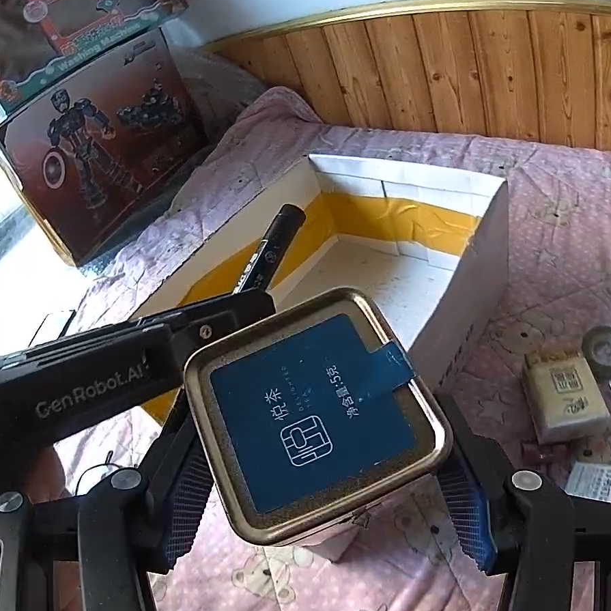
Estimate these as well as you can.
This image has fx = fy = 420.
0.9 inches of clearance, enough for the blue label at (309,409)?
no

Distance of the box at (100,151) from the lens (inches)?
28.4 inches

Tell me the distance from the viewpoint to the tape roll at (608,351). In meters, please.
0.298 meters

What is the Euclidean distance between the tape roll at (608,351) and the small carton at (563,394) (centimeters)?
8.2 centimeters

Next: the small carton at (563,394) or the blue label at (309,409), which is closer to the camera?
the blue label

